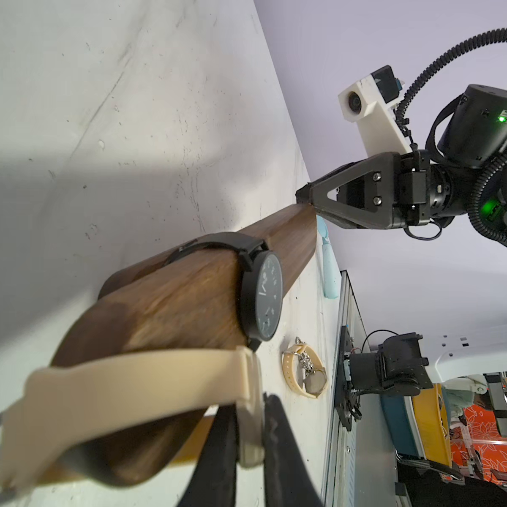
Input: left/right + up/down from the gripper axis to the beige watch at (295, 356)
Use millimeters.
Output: You'd move 52 millimeters to the right and 181 millimeters down.
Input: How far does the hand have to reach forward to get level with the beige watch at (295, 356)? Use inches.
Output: Looks like 7.7 inches.
